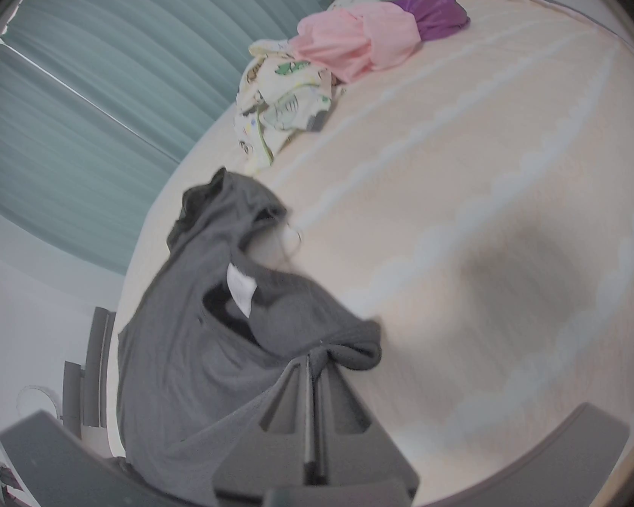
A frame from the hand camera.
- Depth reading at point (434, 241)?
(A) 0.10 m (B) 0.06 m
- A
- How far away from the viewer does point (131, 244) sit?
(A) 1.11 m (B) 1.58 m (C) 2.25 m (D) 0.78 m
- B
- Estimate how far point (383, 213) lies from point (244, 83) in the physical scene.
(A) 0.19 m (B) 0.35 m (C) 1.21 m (D) 0.65 m
- B
- Estimate depth: point (383, 213).
(A) 0.03 m (B) 0.06 m (C) 0.24 m (D) 0.12 m
- D
- What's the range from the camera to point (407, 254)?
(A) 0.05 m (B) 0.10 m
- B
